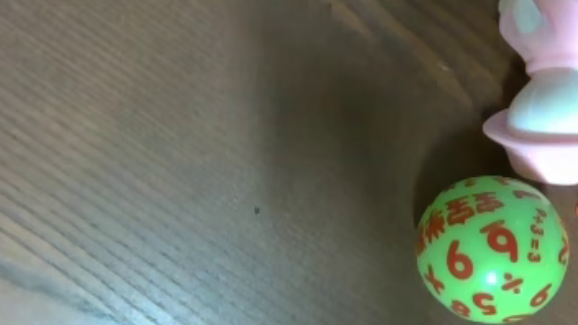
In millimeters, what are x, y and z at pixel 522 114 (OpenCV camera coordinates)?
(108, -23, 240)

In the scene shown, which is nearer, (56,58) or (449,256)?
(449,256)

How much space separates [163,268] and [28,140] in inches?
3.41

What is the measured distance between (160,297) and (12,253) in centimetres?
7.1

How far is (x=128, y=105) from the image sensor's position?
0.869 ft

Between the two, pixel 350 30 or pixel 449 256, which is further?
pixel 350 30

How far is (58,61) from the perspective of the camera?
265mm

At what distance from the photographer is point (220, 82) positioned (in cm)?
26.7

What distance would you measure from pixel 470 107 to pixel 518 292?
0.347 ft

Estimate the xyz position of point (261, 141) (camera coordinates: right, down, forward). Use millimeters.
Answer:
(-13, -10, 266)

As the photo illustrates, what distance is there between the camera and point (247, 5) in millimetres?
270

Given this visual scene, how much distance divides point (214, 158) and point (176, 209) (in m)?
0.03

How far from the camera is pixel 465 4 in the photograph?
0.28m

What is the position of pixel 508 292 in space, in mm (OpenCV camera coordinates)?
(87, 52, 203)

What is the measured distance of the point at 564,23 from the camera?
0.23 m

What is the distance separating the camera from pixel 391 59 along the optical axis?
271 mm

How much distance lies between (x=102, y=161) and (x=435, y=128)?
0.540 feet

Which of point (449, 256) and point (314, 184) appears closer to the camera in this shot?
point (449, 256)

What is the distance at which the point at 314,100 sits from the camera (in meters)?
0.27

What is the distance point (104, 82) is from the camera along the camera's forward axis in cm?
26.5

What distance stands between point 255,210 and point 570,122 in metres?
0.15
